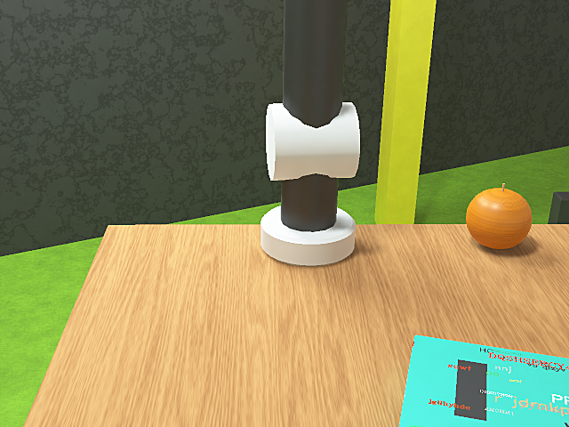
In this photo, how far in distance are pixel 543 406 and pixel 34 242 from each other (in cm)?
259.1

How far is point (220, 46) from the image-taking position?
2.929 m

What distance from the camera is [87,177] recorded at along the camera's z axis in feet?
9.425

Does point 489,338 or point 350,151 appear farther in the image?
point 350,151

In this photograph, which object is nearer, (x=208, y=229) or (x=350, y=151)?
(x=350, y=151)

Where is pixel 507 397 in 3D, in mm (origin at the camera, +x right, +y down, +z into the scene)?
(177, 146, 578)

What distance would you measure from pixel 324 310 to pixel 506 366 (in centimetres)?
20.2

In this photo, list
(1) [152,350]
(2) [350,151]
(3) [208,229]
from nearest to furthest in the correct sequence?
(1) [152,350]
(2) [350,151]
(3) [208,229]

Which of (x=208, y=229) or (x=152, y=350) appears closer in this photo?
(x=152, y=350)

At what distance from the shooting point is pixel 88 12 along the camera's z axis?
8.660 feet

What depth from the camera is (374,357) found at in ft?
2.228

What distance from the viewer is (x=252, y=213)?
3.233 metres

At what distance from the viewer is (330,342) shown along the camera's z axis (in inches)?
27.52

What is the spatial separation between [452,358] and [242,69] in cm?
251.7

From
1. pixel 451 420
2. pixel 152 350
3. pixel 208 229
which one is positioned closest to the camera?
pixel 451 420

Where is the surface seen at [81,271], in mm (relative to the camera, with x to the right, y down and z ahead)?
(-763, 219, 2729)

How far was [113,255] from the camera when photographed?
854 mm

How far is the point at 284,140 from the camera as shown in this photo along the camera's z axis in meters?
0.783

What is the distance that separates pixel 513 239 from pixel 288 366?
13.57 inches

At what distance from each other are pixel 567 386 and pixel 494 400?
67 millimetres

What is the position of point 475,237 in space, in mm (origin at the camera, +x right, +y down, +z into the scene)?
(230, 30, 877)

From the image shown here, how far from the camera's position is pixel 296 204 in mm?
831

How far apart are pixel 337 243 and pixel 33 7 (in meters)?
2.095
